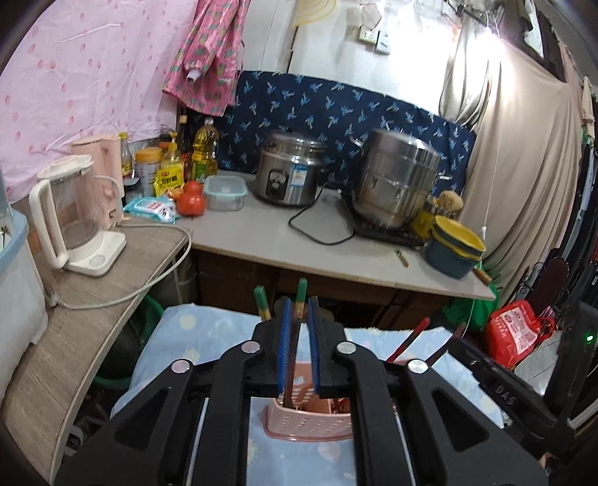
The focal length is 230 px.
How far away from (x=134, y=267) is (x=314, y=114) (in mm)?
890

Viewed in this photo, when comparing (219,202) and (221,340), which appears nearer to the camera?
(221,340)

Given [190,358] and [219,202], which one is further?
[219,202]

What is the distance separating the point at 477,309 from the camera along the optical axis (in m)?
0.735

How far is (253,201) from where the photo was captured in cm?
83.7

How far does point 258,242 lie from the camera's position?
0.615 m

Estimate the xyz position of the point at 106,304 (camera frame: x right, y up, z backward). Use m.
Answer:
(-0.335, -0.106, -0.285)

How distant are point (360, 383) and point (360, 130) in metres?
1.045

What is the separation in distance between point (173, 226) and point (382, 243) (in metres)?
0.662

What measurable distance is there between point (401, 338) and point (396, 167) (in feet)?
1.605

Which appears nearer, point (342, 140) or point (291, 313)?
point (291, 313)

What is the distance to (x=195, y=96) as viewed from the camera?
768mm

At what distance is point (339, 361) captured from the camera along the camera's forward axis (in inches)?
2.89

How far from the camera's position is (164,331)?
1.121 ft

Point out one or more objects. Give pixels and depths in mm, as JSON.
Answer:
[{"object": "pink holder", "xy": [307, 419], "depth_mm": 188}]

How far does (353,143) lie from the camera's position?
3.169 feet

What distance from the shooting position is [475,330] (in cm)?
76.2

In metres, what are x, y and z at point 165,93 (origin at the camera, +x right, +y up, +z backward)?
(-0.507, 0.566, -0.629)
